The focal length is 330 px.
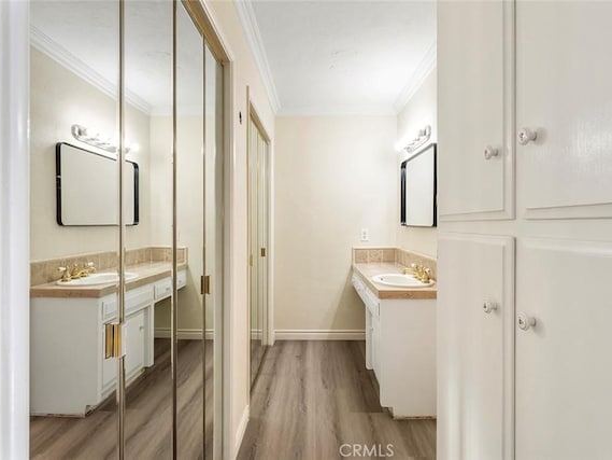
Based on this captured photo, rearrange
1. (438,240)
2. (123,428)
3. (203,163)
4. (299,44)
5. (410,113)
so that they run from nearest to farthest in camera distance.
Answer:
(123,428) → (438,240) → (203,163) → (299,44) → (410,113)

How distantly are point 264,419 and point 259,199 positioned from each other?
1757mm

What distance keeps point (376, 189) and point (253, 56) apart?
1.86 meters

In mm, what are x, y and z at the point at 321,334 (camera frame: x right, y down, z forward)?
(169, 1151, 3674)

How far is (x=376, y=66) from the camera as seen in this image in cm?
269

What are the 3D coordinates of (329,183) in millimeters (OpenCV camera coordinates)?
(262, -506, 3639)

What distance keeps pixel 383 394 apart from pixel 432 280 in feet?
2.91

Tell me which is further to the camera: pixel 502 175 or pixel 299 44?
pixel 299 44

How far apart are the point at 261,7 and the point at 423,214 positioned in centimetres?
189

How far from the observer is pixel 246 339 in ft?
7.26

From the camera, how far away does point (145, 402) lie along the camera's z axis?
1008mm

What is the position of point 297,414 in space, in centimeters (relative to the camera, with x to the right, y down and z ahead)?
(-6, 123, 223)

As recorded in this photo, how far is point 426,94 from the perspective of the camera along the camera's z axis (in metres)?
2.68

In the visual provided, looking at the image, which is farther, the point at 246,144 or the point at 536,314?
the point at 246,144

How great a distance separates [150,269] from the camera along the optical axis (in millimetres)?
1044

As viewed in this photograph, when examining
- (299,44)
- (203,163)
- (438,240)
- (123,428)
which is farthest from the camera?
(299,44)

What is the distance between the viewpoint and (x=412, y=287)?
7.44ft

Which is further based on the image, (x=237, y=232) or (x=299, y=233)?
(x=299, y=233)

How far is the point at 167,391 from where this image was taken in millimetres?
1150

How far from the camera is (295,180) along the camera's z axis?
365cm

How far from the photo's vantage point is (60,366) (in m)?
0.64

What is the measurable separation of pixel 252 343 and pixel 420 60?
8.52 ft

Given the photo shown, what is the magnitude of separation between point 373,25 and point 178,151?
1664mm
